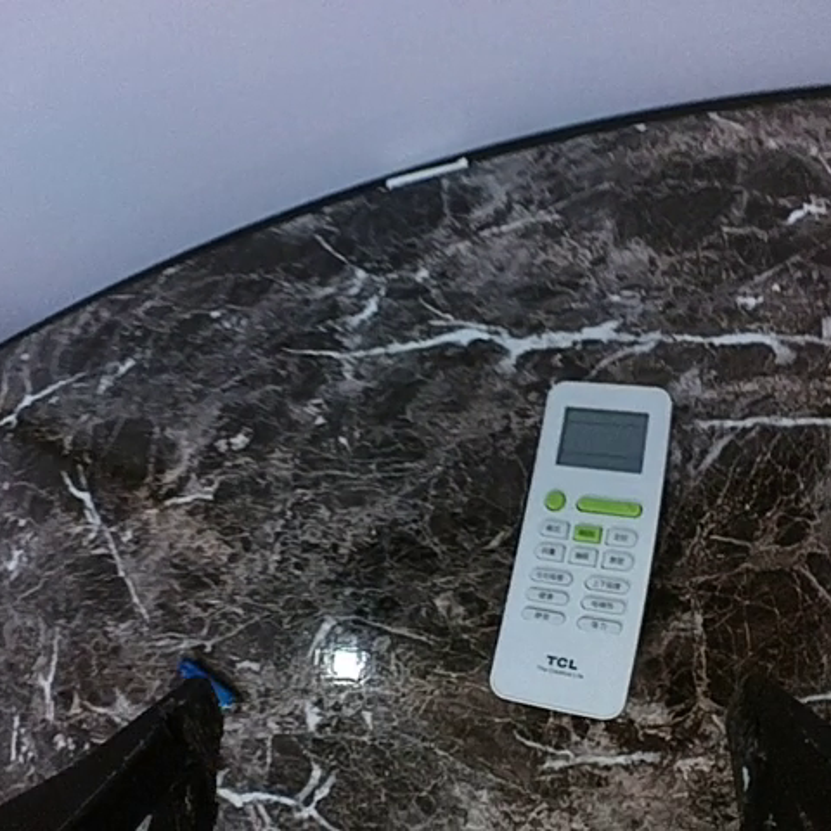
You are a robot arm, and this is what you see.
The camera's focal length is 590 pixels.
Operator: If the robot turns its camera a little to the left, does the remote move toward the middle of the view?
Robot: no
Operator: If the robot was trying to centre the remote, did its aim overshoot to the right?
Robot: no
Operator: Imagine wiping the image blank with a sideways stroke beginning at the left border. Does the green ECO key at (x=589, y=502) vanish ahead of the centre point?
Robot: no
